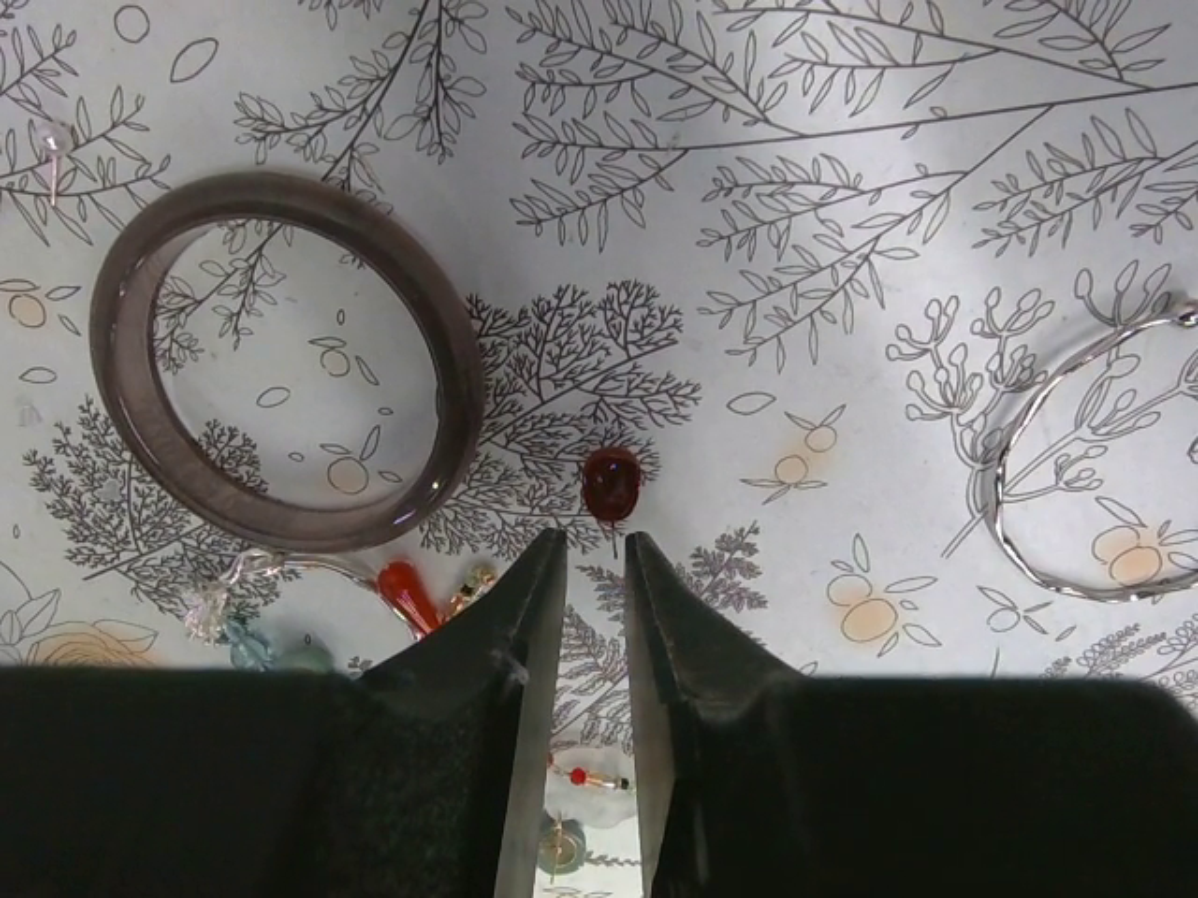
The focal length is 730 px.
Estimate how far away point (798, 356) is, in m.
0.144
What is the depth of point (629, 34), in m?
0.123
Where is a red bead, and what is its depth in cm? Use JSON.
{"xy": [609, 481], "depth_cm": 15.1}
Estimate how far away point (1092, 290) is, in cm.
13.5
